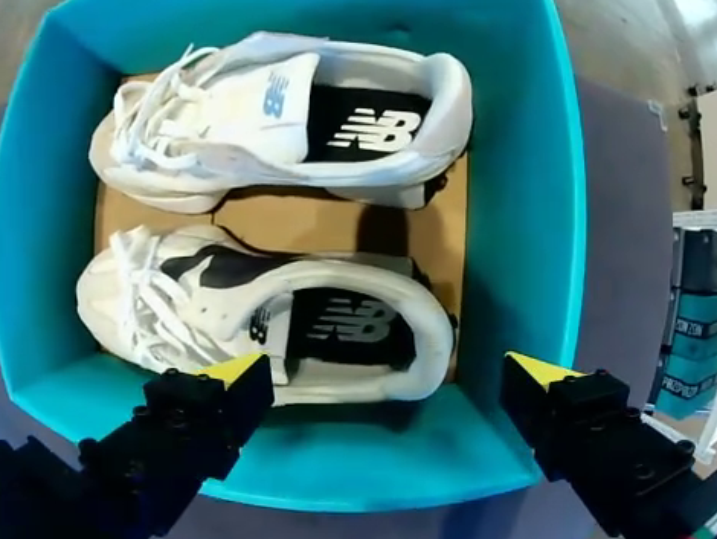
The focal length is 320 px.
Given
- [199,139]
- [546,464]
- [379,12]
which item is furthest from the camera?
[379,12]

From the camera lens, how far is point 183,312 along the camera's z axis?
156 millimetres

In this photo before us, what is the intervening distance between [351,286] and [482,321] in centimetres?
11.1

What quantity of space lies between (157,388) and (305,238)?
18.3 cm

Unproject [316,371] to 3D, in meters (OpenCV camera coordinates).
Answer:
(-0.027, 0.065, 0.197)

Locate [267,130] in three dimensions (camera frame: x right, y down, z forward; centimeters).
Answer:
(-4.5, -6.6, 14.0)

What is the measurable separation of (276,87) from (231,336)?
123 millimetres

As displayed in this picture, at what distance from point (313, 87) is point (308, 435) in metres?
0.23

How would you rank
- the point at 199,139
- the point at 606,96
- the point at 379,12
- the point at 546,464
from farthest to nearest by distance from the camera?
the point at 606,96 > the point at 379,12 > the point at 199,139 > the point at 546,464

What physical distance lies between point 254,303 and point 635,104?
0.47 metres

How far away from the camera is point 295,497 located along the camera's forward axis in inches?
4.96

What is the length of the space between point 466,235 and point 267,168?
0.17m

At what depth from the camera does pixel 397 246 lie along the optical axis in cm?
24.9

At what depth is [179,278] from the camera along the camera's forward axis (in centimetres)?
16.8

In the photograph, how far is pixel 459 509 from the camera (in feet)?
0.93

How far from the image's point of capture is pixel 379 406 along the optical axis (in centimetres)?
22.4

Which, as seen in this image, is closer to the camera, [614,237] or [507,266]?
[507,266]

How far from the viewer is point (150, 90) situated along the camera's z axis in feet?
0.48

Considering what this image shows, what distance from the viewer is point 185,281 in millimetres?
166

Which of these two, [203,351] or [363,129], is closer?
[203,351]

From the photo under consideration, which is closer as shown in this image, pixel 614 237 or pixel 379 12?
pixel 379 12

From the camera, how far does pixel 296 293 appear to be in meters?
0.21

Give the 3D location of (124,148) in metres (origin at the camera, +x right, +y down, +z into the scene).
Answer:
(-0.137, -0.064, 0.139)
